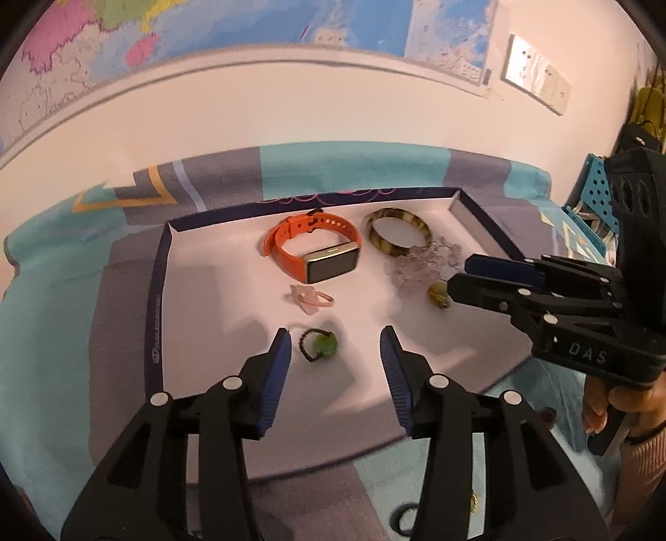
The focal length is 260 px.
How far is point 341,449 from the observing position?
0.371ft

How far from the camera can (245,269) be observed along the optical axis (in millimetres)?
185

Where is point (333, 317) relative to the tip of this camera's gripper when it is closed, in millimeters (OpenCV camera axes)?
(0, -2, 37)

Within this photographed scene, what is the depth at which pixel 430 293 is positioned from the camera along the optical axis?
0.601 feet

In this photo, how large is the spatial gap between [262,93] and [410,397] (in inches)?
10.66

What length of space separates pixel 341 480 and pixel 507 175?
1.638ft

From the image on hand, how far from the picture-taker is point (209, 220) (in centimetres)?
18.9

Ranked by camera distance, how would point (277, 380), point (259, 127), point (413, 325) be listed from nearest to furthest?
1. point (277, 380)
2. point (413, 325)
3. point (259, 127)

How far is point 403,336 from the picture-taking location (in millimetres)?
164

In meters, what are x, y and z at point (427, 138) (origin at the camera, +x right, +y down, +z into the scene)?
(0.126, -0.177, 0.300)

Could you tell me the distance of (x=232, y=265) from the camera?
0.186 metres

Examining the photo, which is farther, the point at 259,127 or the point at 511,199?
the point at 511,199

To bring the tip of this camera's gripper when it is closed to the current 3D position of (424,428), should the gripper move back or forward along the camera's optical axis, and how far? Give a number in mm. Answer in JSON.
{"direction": "back", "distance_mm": 68}

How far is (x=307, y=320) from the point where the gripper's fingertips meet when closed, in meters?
0.038

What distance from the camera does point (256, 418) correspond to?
0.065 m

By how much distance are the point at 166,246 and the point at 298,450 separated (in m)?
0.167

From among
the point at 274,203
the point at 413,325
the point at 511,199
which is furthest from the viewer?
the point at 511,199

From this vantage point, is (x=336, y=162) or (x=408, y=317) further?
(x=336, y=162)

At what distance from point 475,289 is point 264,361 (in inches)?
4.67

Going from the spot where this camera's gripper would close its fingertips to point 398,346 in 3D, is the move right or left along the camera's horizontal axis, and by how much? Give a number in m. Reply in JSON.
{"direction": "right", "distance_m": 0.026}

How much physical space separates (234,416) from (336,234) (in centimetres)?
17.5

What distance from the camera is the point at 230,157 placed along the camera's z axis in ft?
0.753

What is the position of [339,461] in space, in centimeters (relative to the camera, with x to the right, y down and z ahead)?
(0.2, 8.3, 8.8)

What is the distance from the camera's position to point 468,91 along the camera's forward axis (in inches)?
10.06

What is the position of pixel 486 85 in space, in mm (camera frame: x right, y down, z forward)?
(220, -266, 249)

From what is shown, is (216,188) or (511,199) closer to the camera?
(216,188)

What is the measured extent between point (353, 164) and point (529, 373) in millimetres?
276
